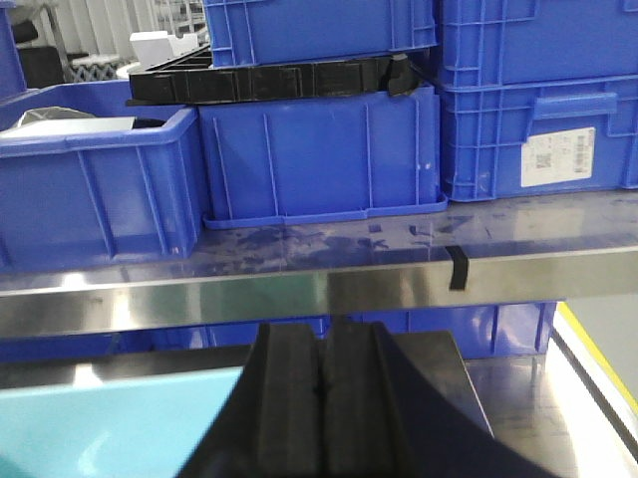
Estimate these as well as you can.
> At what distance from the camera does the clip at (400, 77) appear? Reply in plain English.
The camera is separated from the clip at (400, 77) by 64.3 centimeters.
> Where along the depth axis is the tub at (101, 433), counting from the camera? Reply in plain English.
From the look of it, the tub at (101, 433) is 42.2 centimeters from the camera.
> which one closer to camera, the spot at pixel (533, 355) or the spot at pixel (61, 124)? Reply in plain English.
Checking the spot at pixel (533, 355) against the spot at pixel (61, 124), the one with less depth is the spot at pixel (61, 124).
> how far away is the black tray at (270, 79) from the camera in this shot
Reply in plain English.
The image puts the black tray at (270, 79) at a depth of 63.7 centimeters.
